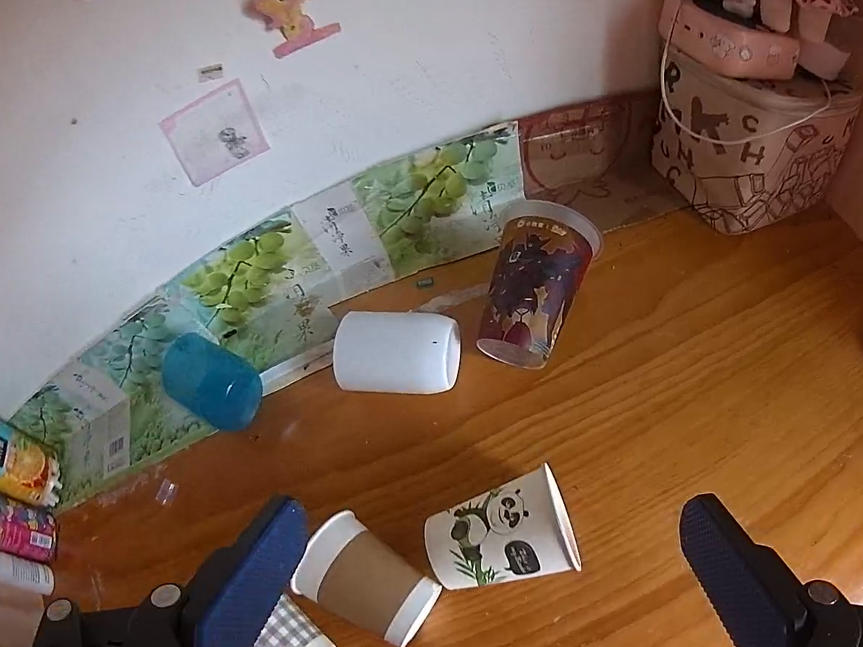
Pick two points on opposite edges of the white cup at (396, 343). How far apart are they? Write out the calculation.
Real size ≈ 6.1 cm
Endpoints: (396, 392), (397, 312)
Apparent size = √((397 - 396)² + (392 - 312)²) = 80 px
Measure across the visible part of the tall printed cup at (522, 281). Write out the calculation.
Real size ≈ 6.6 cm
Endpoints: (491, 275), (576, 294)
Apparent size = √((576 - 491)² + (294 - 275)²) = 87 px
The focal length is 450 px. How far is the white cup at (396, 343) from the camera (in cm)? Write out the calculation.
Distance = focal length · real size / apparent size = 450 · 6.1 / 80 = 34.3 cm
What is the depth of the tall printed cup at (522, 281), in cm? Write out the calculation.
Distance = focal length · real size / apparent size = 450 · 6.6 / 87 = 34.1 cm
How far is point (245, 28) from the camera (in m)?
0.203
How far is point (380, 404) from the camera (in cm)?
36.4
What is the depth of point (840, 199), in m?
0.379
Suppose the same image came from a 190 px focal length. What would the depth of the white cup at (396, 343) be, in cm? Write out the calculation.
Distance = focal length · real size / apparent size = 190 · 6.1 / 80 = 14.5 cm
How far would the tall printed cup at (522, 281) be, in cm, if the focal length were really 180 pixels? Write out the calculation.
Distance = focal length · real size / apparent size = 180 · 6.6 / 87 = 13.7 cm
